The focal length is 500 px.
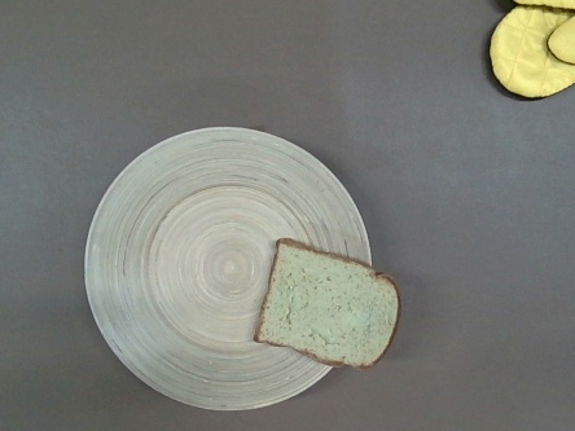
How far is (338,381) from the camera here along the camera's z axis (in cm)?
56.7

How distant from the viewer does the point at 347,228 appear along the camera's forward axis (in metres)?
0.530

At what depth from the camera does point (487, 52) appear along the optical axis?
1.821ft

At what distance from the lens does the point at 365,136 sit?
0.563m

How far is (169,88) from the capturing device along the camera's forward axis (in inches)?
22.46

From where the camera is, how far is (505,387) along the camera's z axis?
0.557 m

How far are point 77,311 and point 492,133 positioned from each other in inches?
20.14

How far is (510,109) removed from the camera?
1.819 ft

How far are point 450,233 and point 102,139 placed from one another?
403mm

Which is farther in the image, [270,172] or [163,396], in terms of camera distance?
[163,396]

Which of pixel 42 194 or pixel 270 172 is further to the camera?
pixel 42 194

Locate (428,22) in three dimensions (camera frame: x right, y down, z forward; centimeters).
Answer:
(15.3, -20.9, 55.8)

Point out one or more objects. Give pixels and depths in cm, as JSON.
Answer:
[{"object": "plate", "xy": [225, 267], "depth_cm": 56.0}]

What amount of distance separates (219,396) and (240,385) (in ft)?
0.083

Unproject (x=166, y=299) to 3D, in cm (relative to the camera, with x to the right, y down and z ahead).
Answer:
(-13.5, 9.4, 55.7)

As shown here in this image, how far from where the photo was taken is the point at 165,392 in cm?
53.3

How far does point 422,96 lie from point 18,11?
0.451m
